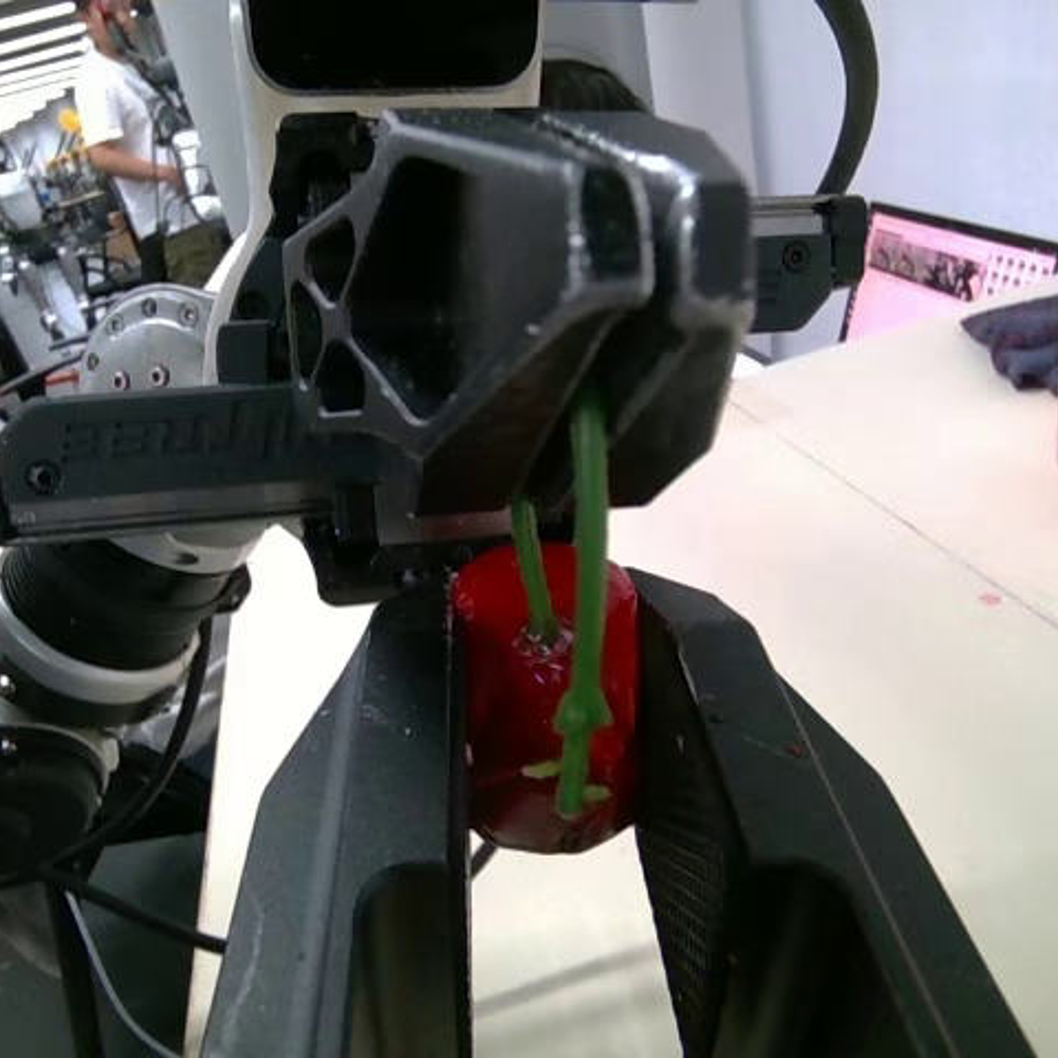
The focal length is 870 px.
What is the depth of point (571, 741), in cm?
7.2
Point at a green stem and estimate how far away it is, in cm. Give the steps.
Pixel: (543, 629)
Opposite edges: (522, 498), (545, 642)
Size in the image = √((545 − 522)² + (642 − 498)²) = 146 px
Physical size ≈ 1.3 cm
Depth = focal length × physical size ÷ size in the image = 870 × 1.3 ÷ 146 = 7.7 cm
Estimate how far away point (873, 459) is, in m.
0.527
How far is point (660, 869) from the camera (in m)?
0.074
